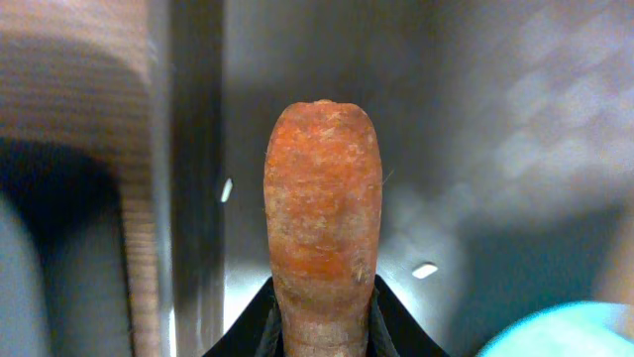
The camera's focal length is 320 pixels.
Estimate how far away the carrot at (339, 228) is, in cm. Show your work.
Actual size ≈ 2.6 cm
Endpoints: (267, 228), (379, 228)
Size in the image = 379 - 267 = 112 px
Depth = focal length * actual size / size in the image = 320 * 2.6 / 112 = 7.4 cm
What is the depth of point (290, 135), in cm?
7.1
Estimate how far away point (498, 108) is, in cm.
9.8
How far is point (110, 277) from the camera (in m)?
0.103
